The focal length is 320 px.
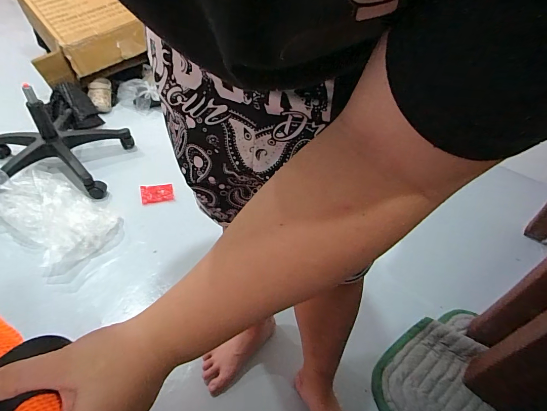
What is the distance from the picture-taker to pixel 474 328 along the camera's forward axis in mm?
838

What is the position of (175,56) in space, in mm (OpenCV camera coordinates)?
(-104, -156, 343)

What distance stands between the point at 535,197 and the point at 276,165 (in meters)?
1.104

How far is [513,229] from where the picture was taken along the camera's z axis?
1.149 metres

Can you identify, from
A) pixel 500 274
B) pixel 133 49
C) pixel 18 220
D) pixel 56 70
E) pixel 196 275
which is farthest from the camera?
pixel 133 49

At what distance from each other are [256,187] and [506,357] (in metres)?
0.715

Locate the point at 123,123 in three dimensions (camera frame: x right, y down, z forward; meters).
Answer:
(-0.683, -0.368, 1.453)

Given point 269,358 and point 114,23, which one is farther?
point 114,23

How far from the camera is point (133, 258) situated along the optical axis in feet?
2.976

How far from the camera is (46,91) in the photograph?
176.0 centimetres

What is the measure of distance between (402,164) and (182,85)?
0.904ft

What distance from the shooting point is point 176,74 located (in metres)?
0.355

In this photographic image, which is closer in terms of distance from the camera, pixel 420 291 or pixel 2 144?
pixel 420 291

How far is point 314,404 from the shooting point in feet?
2.060

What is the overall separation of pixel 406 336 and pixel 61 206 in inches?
39.07

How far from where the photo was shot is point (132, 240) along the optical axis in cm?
95.1

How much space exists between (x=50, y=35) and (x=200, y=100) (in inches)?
57.10

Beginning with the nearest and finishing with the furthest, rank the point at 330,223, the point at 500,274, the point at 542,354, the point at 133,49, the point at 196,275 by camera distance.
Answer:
the point at 330,223
the point at 196,275
the point at 542,354
the point at 500,274
the point at 133,49

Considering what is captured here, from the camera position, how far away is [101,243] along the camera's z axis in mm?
920

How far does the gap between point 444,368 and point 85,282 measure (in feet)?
3.091

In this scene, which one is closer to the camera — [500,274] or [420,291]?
[420,291]

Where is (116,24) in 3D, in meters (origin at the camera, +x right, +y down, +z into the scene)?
(-0.701, -0.806, 1.446)

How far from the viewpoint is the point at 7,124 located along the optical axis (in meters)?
1.554
